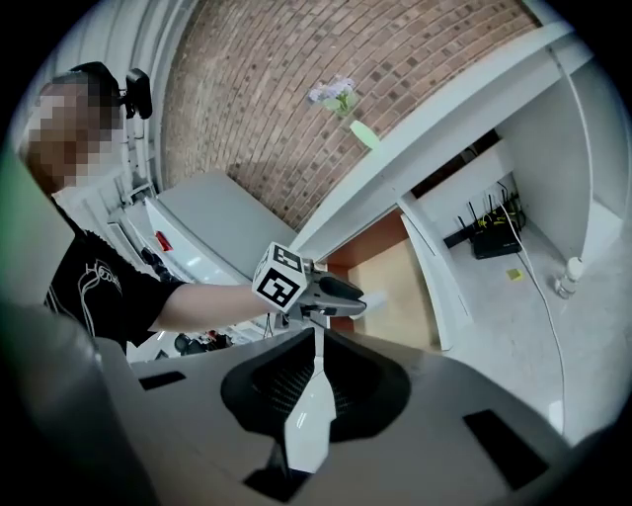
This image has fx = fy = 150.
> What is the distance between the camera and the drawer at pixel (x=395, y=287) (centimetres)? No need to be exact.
Approx. 38 centimetres.
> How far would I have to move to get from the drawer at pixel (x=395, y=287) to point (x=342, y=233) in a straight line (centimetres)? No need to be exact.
Approx. 21 centimetres.
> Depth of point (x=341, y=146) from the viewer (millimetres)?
Approx. 696 millimetres.
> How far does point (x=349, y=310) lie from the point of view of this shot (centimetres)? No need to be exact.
Approx. 24 centimetres.
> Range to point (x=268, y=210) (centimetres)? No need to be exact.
Approx. 104 centimetres.
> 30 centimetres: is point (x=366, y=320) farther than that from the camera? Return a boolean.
True
